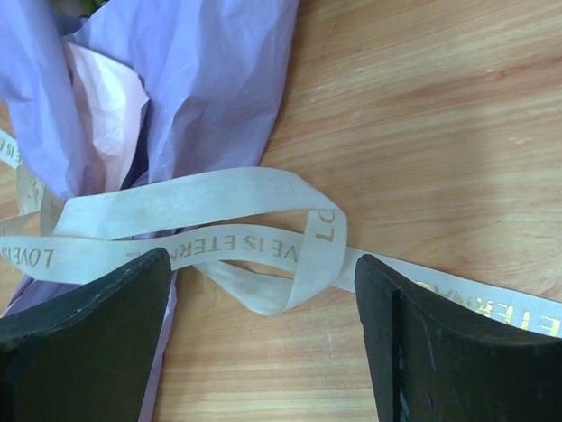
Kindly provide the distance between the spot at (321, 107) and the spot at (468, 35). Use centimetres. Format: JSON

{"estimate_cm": 8.2}

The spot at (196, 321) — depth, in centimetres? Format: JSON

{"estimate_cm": 26.3}

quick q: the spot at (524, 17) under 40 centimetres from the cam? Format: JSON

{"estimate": true}

